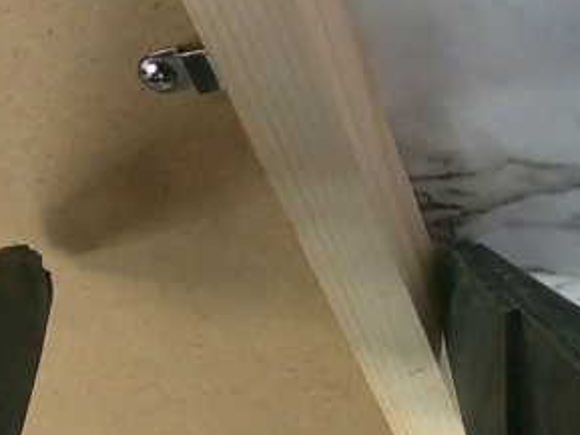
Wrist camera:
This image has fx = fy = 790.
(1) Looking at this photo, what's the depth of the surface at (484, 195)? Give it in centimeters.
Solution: It's about 14.0cm away.
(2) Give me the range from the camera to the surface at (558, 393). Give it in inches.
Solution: Estimated at 3.6in.
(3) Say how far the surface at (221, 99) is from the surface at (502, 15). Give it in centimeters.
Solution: It comes to 4.7cm.
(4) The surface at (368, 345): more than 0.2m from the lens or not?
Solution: no
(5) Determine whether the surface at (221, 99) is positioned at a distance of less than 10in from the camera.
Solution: yes
